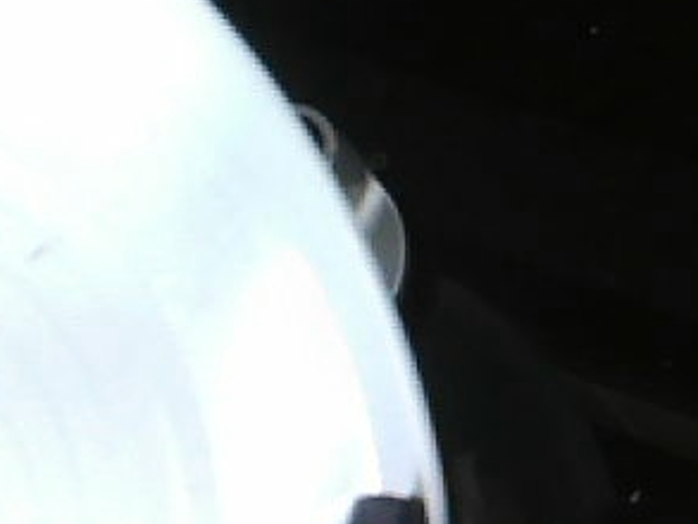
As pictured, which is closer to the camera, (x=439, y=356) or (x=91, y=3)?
(x=91, y=3)

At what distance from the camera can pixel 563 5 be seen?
22.6cm

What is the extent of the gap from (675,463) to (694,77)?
0.071 metres

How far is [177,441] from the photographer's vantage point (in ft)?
0.479

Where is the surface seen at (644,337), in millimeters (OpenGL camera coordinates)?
(52, -13, -206)

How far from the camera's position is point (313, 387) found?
13.2 centimetres

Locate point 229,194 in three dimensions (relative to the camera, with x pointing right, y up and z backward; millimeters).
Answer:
(-13, 8, -134)

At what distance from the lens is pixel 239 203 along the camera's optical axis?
134 mm

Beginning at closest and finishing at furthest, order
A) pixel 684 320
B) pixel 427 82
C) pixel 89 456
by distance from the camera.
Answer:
pixel 89 456
pixel 684 320
pixel 427 82

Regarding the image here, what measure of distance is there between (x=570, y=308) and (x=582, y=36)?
0.175 feet

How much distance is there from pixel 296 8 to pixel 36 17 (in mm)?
107

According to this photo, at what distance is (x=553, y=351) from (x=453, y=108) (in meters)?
0.052

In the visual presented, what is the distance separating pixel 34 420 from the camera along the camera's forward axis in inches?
6.08

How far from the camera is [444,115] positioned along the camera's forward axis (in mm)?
227

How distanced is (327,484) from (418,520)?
28 millimetres

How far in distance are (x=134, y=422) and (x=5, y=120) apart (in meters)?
0.041

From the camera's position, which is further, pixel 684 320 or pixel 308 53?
pixel 308 53

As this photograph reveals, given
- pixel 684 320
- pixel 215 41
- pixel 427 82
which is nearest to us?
pixel 215 41

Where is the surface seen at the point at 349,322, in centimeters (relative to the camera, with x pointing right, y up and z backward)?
(0.0, -0.7, -12.7)

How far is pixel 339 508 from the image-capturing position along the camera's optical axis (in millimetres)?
130

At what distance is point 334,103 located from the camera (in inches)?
9.25

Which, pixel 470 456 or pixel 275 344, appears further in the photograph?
pixel 470 456

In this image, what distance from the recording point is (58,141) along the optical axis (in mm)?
148
